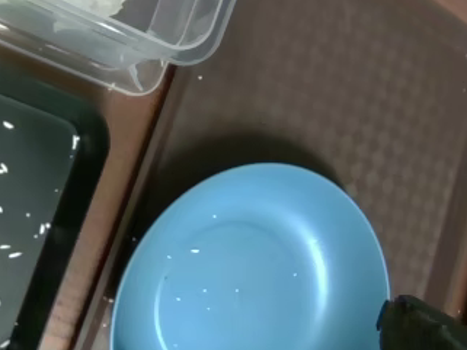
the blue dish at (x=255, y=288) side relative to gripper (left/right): right
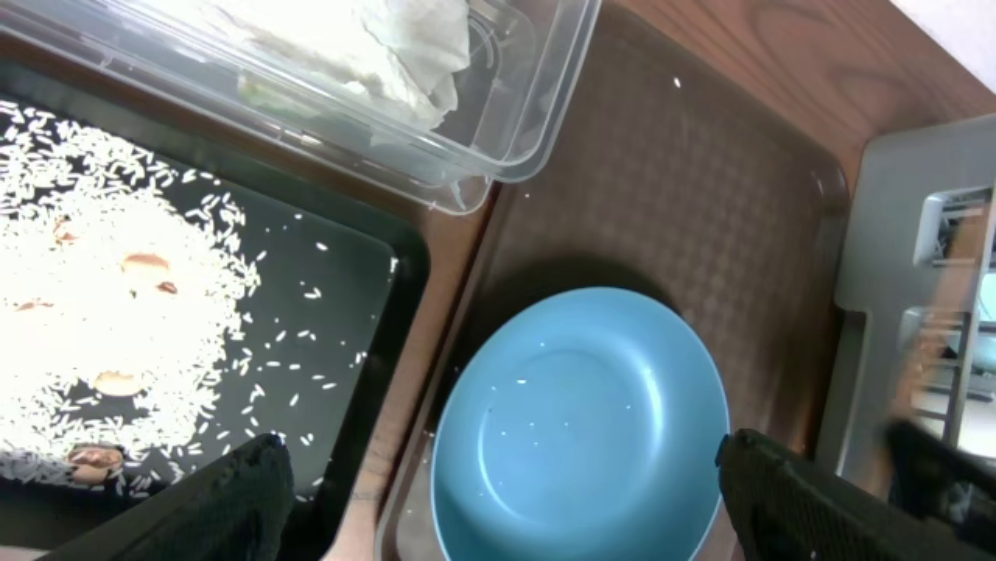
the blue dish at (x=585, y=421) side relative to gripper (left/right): right
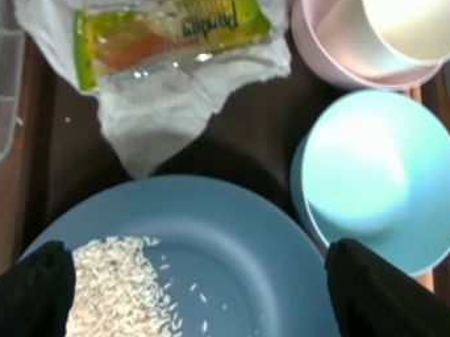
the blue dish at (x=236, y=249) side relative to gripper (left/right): right
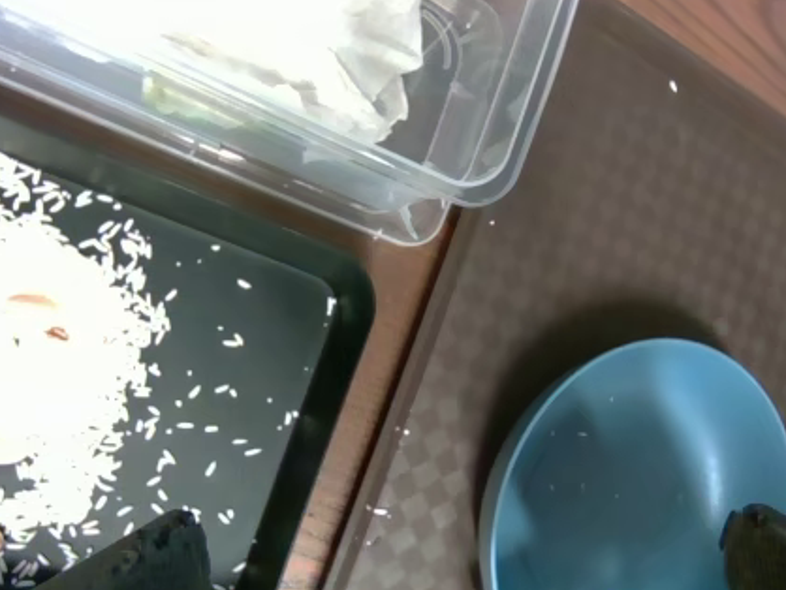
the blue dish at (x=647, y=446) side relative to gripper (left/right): right
